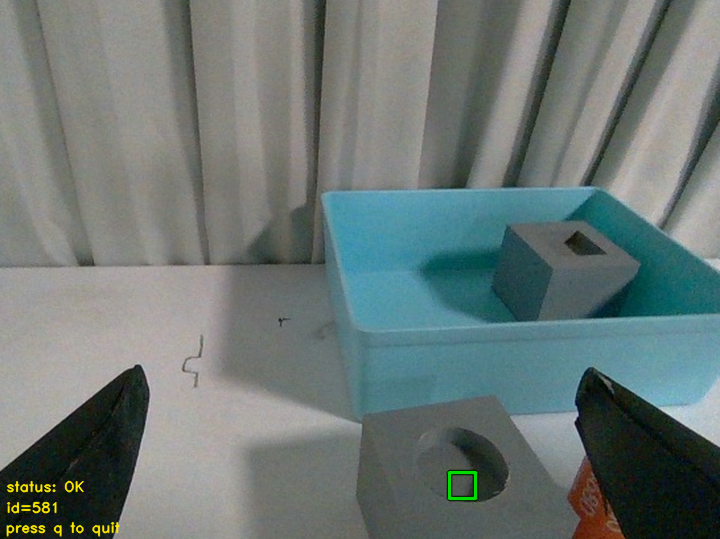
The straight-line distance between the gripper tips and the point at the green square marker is 23.6 cm.
